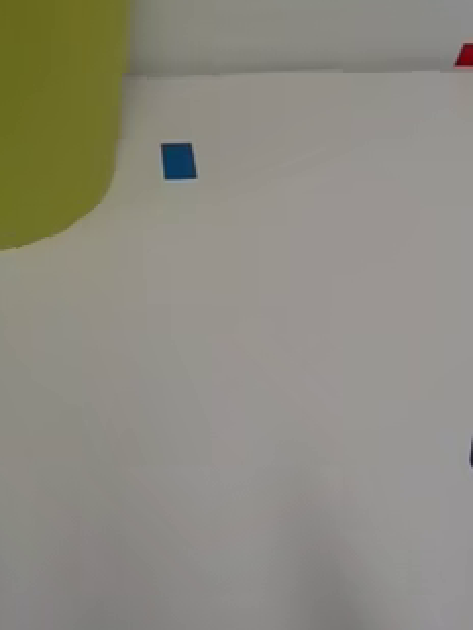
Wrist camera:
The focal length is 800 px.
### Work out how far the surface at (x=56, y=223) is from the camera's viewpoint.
It's roughly 40.9 cm from the lens.

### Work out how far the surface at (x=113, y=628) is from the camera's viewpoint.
It's roughly 27.9 cm from the lens.

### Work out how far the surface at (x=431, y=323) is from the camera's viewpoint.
It's roughly 39.5 cm from the lens.

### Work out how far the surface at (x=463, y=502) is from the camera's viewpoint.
It's roughly 32.8 cm from the lens.

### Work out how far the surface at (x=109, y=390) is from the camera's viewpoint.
It's roughly 34.6 cm from the lens.

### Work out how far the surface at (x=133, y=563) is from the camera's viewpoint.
It's roughly 29.5 cm from the lens.

